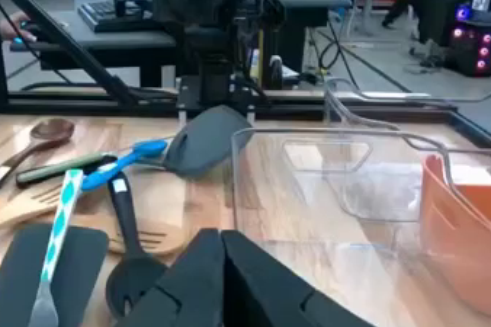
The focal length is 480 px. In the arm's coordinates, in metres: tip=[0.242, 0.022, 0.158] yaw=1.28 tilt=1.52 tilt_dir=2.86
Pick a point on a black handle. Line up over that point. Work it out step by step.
Black handle: at (119, 186)
Where the gripper would land: below the image
Error right in the image ≈ -0.070 m
Error up in the image ≈ 0.353 m
Image right, in the arm's axes = (cos(yaw), sin(yaw)) = (cos(1.28), sin(1.28)) = (0.287, 0.958)
Image up, in the arm's axes = (-sin(yaw), cos(yaw)) = (-0.958, 0.287)
Move = error right · image right + error up · image up = -0.070 · (0.287, 0.958) + 0.353 · (-0.958, 0.287) = (-0.358, 0.034) m
Goal = tip + move = (0.242, 0.022) + (-0.358, 0.034) = (-0.116, 0.056) m
Distance to move = √((-0.358)² + 0.034²) = 0.360 m
Lined up already (within 0.02 m)? 0.360 ≥ 0.02, so no
